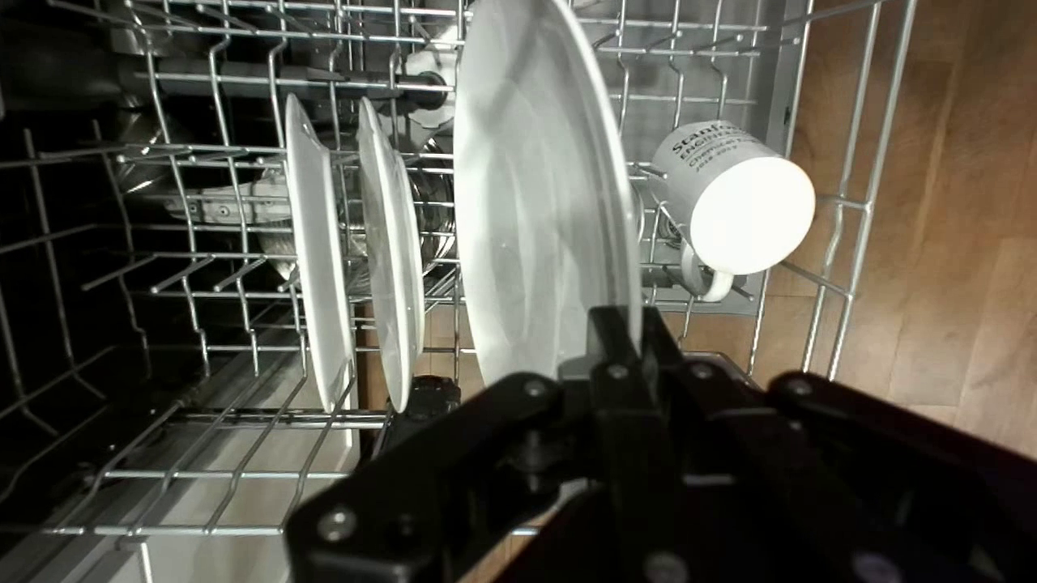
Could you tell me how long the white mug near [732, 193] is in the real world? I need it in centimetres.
11.9 centimetres
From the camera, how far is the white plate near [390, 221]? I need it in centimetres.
29.1 centimetres
